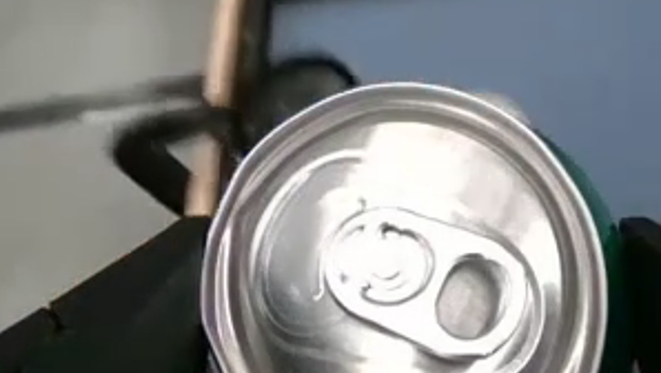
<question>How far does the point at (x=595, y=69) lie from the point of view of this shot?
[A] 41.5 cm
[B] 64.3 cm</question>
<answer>[A]</answer>
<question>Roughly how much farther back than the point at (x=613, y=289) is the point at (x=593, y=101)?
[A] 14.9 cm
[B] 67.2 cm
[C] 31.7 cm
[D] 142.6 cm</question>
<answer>[C]</answer>
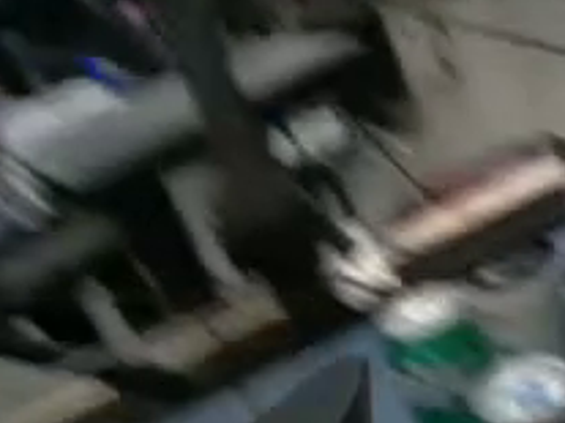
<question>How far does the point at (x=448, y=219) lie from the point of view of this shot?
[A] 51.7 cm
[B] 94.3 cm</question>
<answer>[B]</answer>
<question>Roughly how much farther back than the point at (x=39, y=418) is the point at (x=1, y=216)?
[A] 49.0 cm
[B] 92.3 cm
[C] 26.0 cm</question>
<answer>[A]</answer>
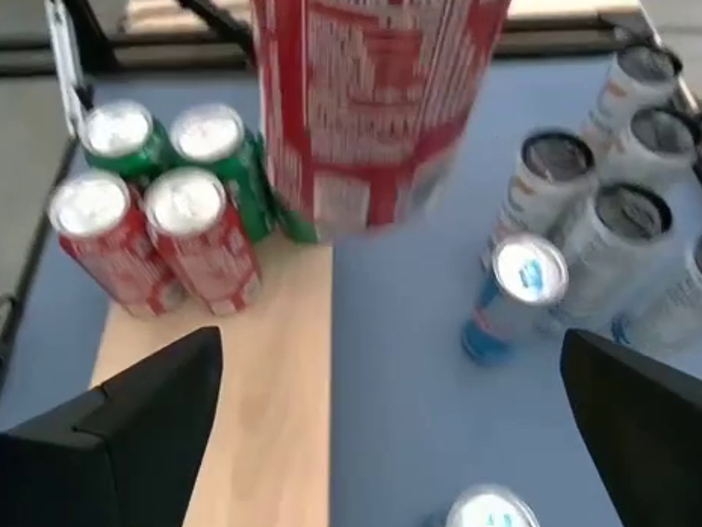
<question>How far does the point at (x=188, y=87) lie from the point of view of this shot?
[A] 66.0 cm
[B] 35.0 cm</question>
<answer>[A]</answer>
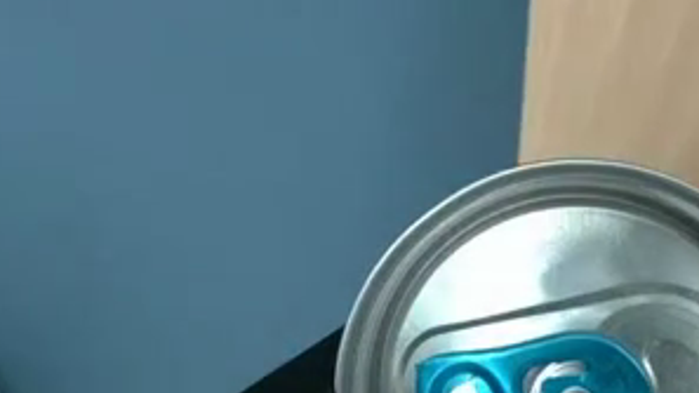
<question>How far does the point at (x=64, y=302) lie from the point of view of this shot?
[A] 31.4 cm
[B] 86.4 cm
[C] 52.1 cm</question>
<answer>[A]</answer>
